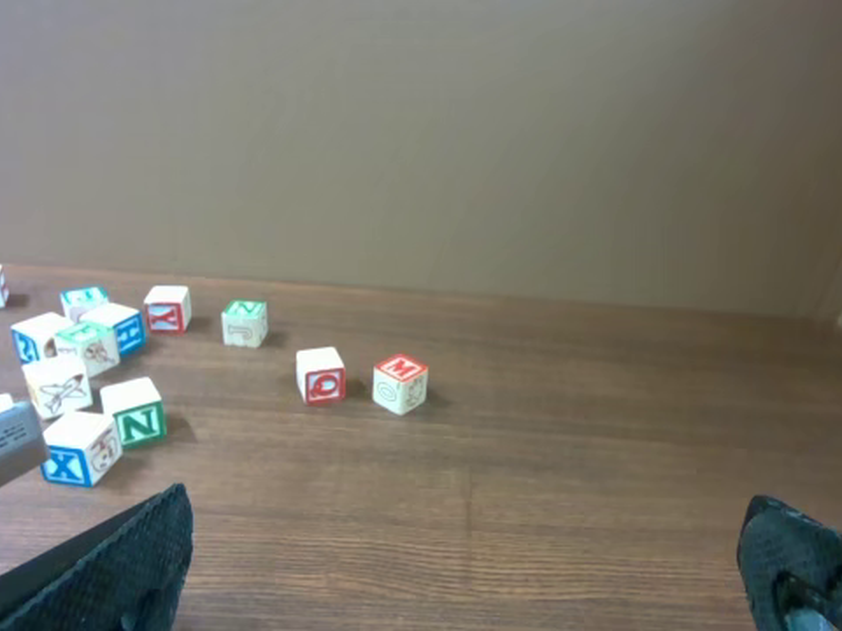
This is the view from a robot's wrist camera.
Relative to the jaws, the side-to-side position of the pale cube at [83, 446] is 0.22 m left.
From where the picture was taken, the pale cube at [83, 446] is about 0.32 m away.
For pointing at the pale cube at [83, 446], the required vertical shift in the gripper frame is down.
